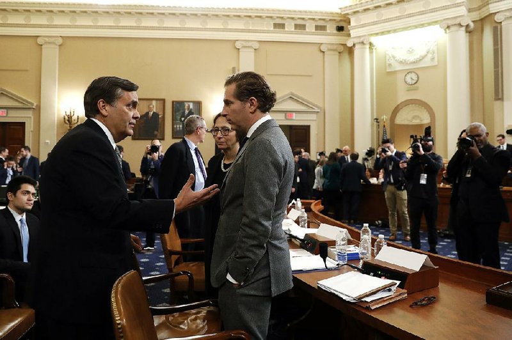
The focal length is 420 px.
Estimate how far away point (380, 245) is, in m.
2.479
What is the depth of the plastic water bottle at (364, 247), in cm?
240.0
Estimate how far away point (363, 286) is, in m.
1.688
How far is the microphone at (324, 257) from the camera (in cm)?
225.0
